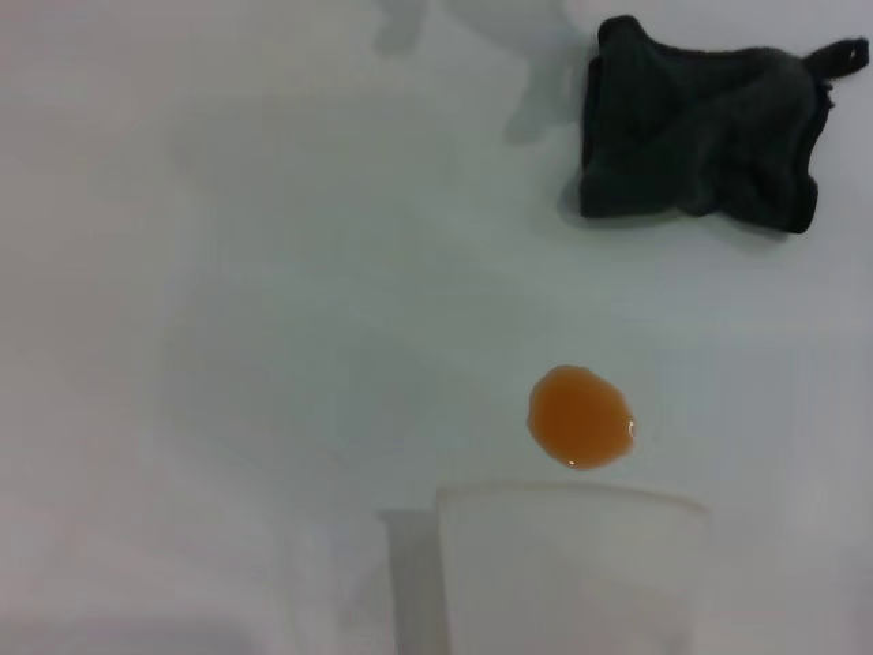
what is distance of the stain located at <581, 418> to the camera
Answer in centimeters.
That's 28.5 centimeters.
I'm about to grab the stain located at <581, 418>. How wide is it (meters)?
Roughly 0.037 meters.
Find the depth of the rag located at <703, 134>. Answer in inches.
I'd estimate 12.9 inches.
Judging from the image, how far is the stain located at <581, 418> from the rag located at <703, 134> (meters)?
It's about 0.128 meters.
